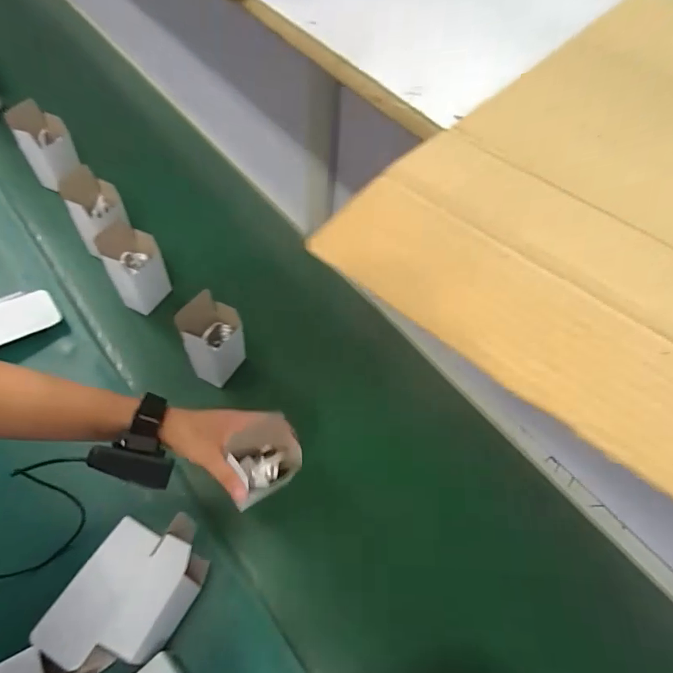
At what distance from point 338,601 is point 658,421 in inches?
17.90

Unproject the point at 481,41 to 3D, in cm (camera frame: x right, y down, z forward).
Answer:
(13.9, -27.8, 47.3)

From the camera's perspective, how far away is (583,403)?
0.185 m

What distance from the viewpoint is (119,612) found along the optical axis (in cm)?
44.4

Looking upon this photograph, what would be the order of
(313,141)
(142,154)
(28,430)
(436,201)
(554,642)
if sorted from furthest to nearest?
(142,154) → (313,141) → (554,642) → (28,430) → (436,201)

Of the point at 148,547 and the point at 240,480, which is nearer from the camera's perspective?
the point at 240,480

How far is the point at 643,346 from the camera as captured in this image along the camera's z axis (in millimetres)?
197

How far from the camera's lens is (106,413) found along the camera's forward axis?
0.421 m

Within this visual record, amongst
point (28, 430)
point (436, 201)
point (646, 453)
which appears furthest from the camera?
point (28, 430)

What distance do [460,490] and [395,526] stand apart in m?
0.093

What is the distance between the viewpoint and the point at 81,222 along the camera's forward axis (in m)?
0.751

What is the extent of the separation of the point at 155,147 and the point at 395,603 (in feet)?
6.215

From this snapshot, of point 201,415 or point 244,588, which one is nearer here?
point 201,415

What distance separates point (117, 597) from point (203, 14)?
1157 mm

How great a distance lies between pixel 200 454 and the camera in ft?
1.426

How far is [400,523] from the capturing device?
1.848ft

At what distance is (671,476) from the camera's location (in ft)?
0.551

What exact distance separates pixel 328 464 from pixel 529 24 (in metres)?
0.516

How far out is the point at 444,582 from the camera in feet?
1.716

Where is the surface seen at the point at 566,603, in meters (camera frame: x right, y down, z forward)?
(0.258, 0.302, 0.495)

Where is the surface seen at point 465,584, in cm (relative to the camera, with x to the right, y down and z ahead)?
(15.2, 29.5, 52.1)

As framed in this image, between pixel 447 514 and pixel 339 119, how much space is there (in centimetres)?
93.8

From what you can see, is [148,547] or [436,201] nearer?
[436,201]
